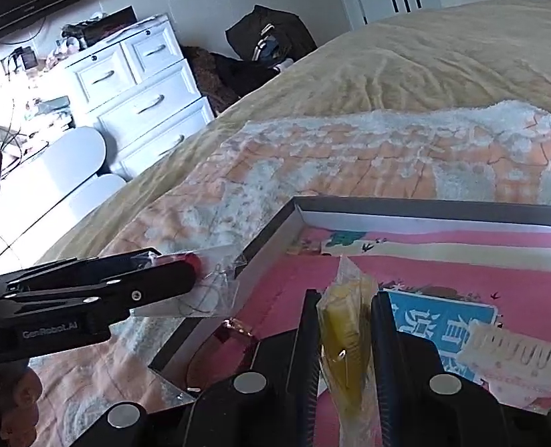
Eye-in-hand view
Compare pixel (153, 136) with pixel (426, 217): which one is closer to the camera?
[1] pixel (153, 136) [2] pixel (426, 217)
[2] pixel (426, 217)
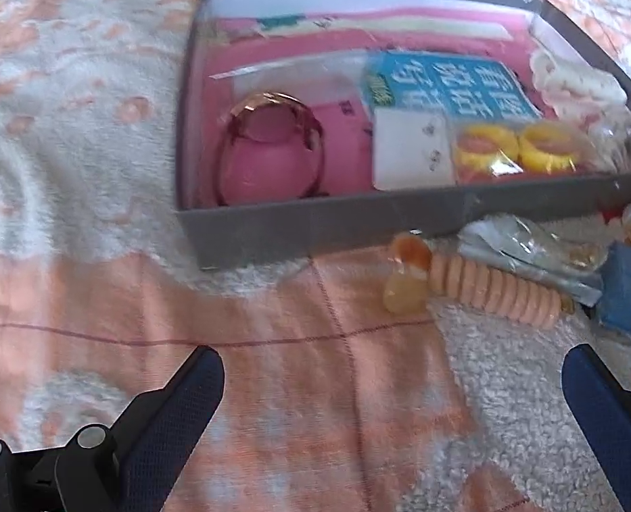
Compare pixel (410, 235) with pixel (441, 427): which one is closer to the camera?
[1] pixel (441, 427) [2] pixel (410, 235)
[1] pixel (441, 427)
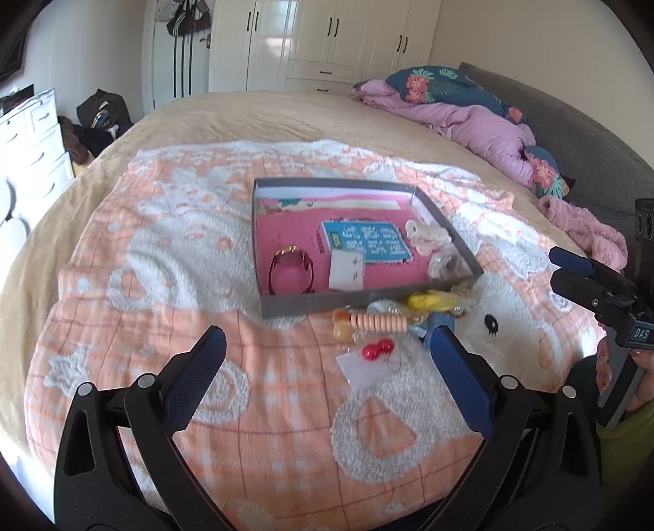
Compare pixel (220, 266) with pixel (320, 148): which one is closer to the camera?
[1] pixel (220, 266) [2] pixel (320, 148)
[1] pixel (220, 266)
